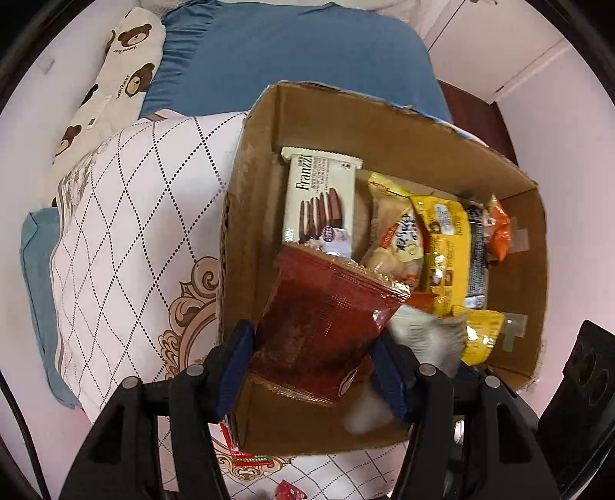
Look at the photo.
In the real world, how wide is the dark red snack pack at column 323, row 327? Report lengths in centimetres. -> 5.4
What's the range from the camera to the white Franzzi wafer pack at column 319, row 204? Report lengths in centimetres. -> 21.6
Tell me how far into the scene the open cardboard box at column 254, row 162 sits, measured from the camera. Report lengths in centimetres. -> 16.4
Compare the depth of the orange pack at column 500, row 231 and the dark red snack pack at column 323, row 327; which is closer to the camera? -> dark red snack pack
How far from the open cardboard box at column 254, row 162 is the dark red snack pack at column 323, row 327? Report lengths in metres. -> 0.130
